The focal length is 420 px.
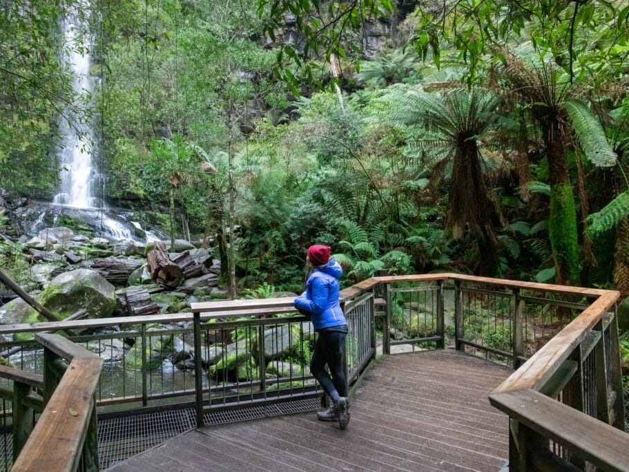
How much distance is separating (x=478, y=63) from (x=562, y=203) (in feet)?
9.00

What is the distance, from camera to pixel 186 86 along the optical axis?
33.0ft

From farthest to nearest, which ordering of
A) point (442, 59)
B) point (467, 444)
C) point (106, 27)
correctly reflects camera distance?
point (442, 59), point (106, 27), point (467, 444)

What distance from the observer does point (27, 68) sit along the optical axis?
5216mm

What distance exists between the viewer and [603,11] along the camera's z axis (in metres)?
3.45

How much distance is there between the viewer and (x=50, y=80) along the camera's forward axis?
5.43 m

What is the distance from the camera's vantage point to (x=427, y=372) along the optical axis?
5226 mm

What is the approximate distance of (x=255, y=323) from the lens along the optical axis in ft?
13.2

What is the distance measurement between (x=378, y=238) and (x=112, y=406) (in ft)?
23.1

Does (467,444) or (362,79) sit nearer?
(467,444)

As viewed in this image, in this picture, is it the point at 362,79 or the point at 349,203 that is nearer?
the point at 349,203

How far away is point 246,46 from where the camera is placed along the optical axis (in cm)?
963

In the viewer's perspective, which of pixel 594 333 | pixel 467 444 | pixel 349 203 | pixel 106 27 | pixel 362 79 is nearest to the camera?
pixel 594 333

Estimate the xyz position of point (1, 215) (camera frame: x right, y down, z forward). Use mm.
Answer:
(-10386, -665, 13921)

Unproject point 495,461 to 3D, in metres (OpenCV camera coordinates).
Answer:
(1.35, 1.68, 3.18)

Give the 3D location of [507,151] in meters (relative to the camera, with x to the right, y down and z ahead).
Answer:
(4.60, -2.01, 10.16)

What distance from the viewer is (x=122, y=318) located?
13.2ft

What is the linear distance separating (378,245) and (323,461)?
25.4 feet

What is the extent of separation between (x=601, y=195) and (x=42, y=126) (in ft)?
33.7

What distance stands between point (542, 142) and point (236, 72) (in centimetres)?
740

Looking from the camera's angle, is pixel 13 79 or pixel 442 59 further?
pixel 442 59

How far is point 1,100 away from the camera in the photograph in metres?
6.09

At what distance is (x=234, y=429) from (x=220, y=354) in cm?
364
